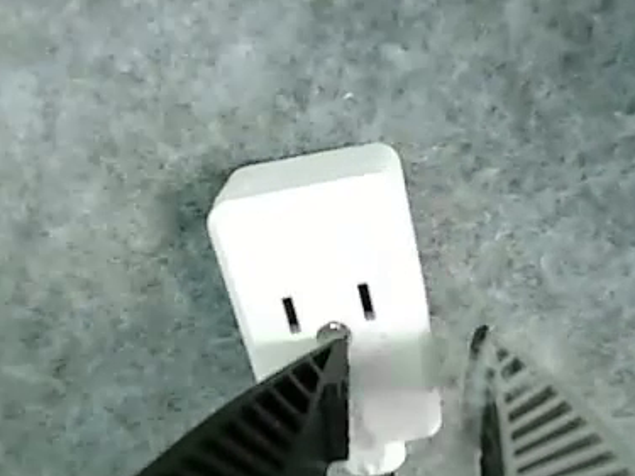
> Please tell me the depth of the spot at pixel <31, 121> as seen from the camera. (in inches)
5.2in.
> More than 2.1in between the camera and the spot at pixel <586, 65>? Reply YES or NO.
YES
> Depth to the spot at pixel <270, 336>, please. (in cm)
Close to 12.6cm.
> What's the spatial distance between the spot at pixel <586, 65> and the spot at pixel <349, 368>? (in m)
Straight line: 0.062m.
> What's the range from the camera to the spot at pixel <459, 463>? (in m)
It's 0.149m away.
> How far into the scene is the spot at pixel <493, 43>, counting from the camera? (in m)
Estimated at 0.116m.
